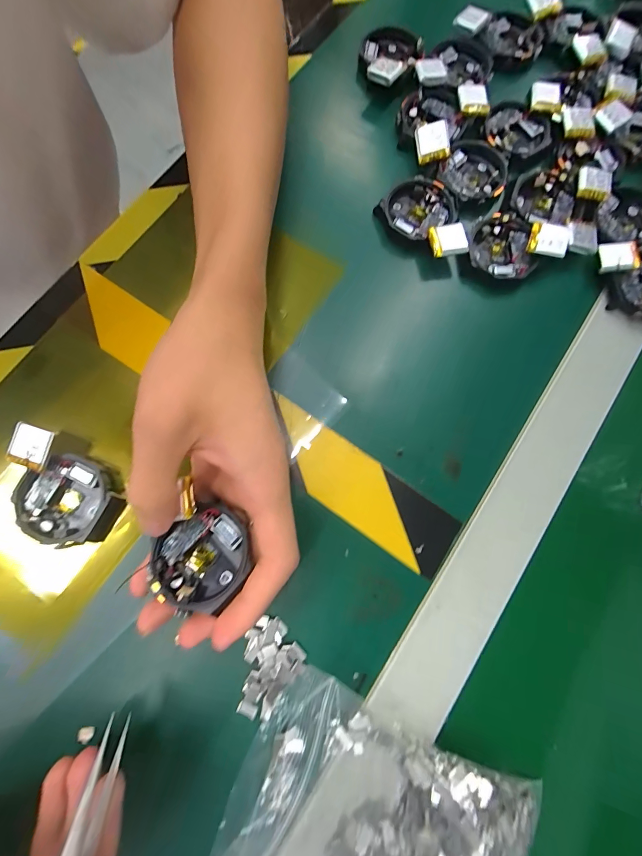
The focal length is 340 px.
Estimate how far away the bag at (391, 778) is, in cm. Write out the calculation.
Endpoints: (229, 795), (541, 793)
Physical size ≈ 14.7 cm
Size in pixels = √((541 − 229)² + (795 − 793)²) = 312 px
Depth = focal length × physical size / size in pixels = 340 × 14.7 / 312 = 16.0 cm
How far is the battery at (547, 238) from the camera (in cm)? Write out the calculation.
Endpoints: (529, 236), (569, 244)
Physical size ≈ 2.6 cm
Size in pixels = √((569 − 529)² + (244 − 236)²) = 41 px
Depth = focal length × physical size / size in pixels = 340 × 2.6 / 41 = 21.6 cm
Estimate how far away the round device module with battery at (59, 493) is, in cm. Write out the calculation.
Endpoints: (61, 433), (61, 548)
Physical size ≈ 6.3 cm
Size in pixels = 548 − 433 = 115 px
Depth = focal length × physical size / size in pixels = 340 × 6.3 / 115 = 18.6 cm
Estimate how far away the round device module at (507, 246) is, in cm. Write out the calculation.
Endpoints: (468, 257), (538, 257)
Physical size ≈ 4.6 cm
Size in pixels = 538 − 468 = 70 px
Depth = focal length × physical size / size in pixels = 340 × 4.6 / 70 = 22.3 cm
